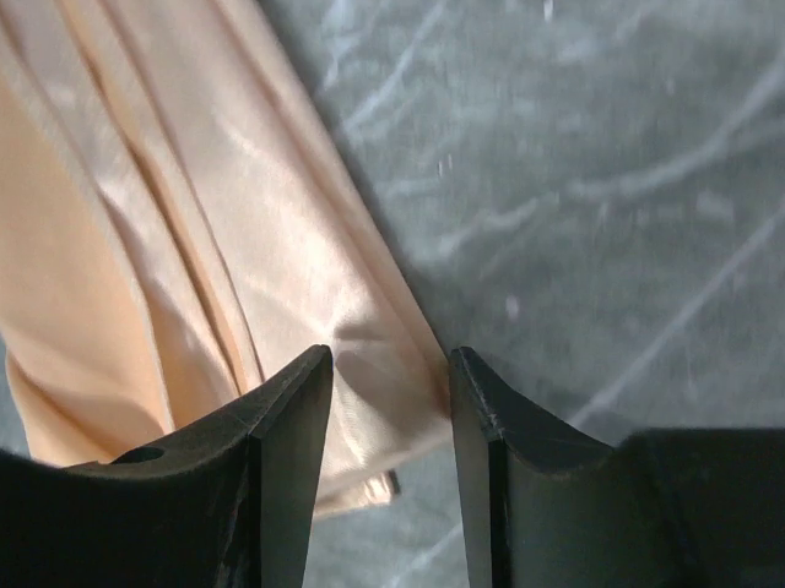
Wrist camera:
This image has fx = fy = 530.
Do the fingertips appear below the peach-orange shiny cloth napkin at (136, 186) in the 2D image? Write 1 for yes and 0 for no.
1

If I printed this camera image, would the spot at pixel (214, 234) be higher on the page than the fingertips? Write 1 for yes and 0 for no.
1

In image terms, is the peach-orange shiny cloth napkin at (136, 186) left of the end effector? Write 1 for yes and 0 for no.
1

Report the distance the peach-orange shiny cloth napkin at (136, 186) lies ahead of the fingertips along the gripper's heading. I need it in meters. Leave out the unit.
0.053

